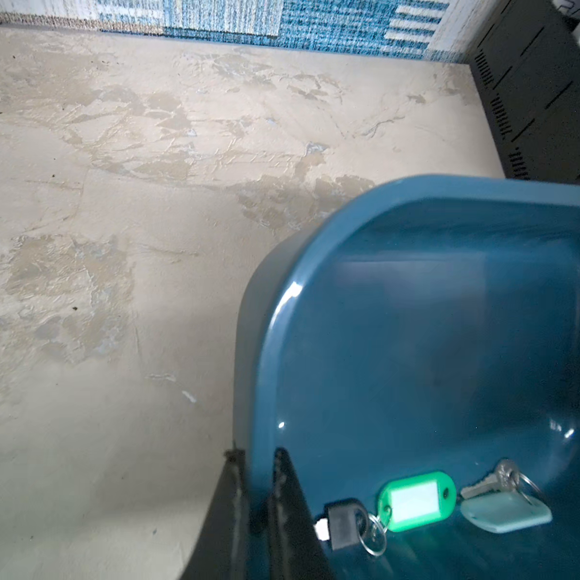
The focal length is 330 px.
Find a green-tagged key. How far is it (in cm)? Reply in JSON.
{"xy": [415, 500], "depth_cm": 17.2}
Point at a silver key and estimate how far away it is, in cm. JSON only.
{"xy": [502, 480], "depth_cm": 18.7}
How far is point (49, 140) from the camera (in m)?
0.24
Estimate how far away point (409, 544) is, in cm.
16.6
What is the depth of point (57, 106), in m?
0.26
